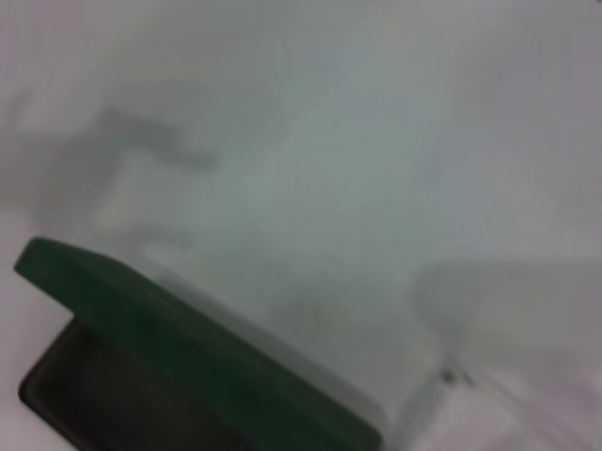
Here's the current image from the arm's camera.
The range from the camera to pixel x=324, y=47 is 14 in.
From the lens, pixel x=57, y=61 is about 15 in away.
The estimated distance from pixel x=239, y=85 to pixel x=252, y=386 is 8 in.
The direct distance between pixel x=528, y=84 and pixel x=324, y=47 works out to 5 in.
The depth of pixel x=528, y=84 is 13 in.
